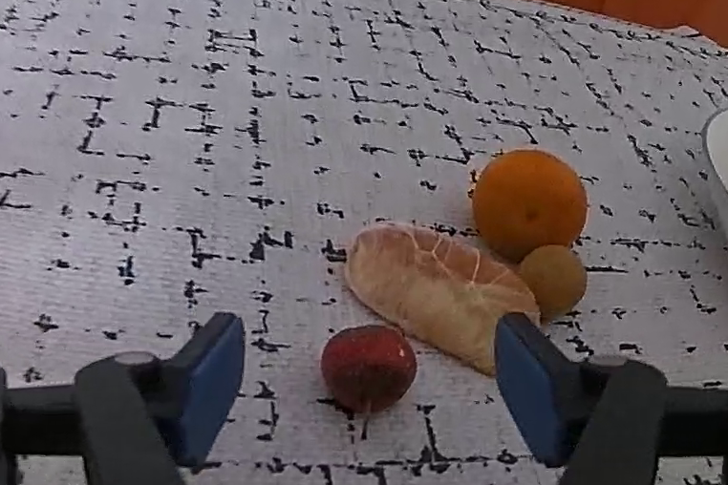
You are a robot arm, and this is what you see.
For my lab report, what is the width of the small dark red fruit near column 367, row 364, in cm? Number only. 2.5
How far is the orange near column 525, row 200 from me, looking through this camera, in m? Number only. 0.253
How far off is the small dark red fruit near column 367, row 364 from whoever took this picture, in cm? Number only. 18.5
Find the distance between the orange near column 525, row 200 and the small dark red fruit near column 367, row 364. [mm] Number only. 97
